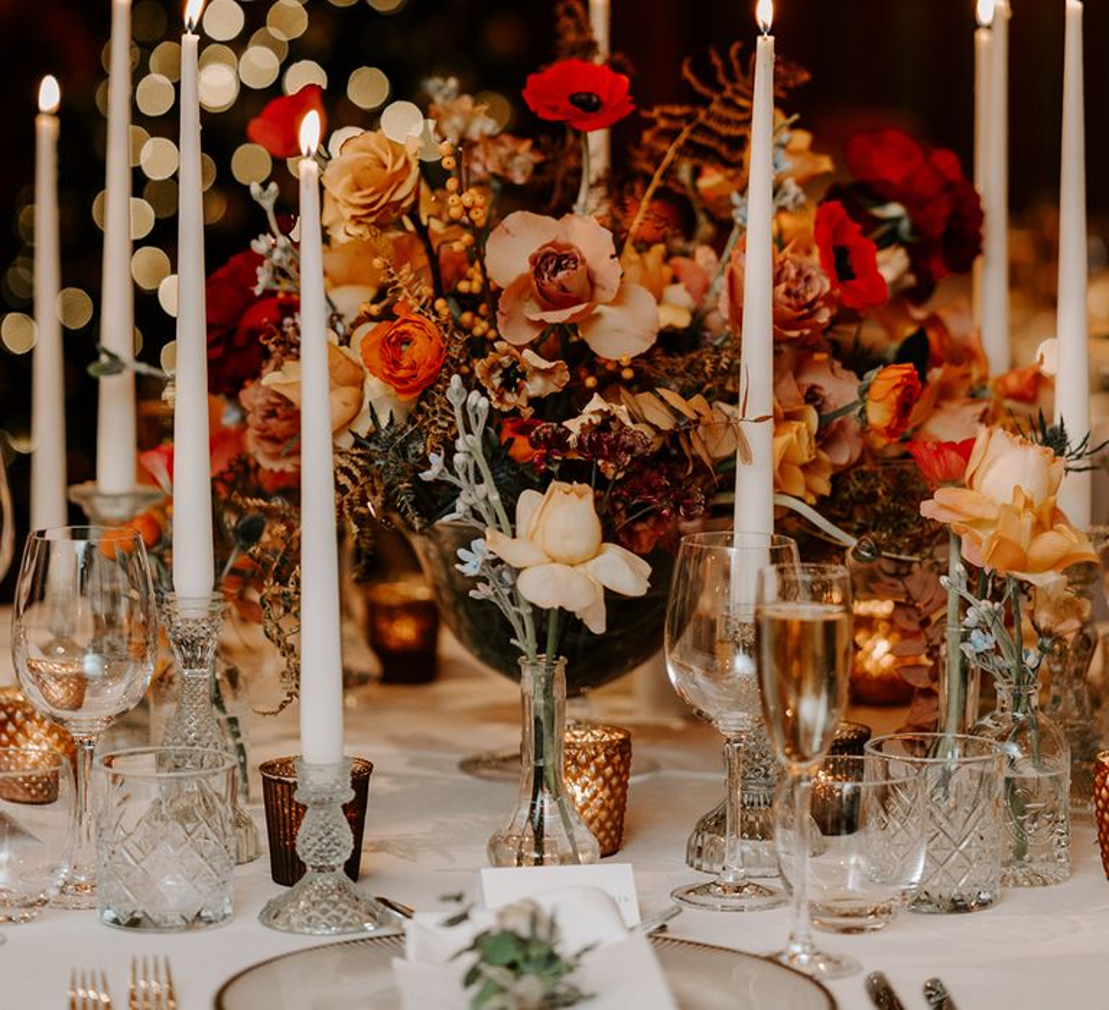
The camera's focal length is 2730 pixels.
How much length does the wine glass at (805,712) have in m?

About 0.20 meters, I think.

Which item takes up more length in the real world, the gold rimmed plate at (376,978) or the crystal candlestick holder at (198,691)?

The gold rimmed plate wins.

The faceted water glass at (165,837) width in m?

Approximately 0.07 meters.

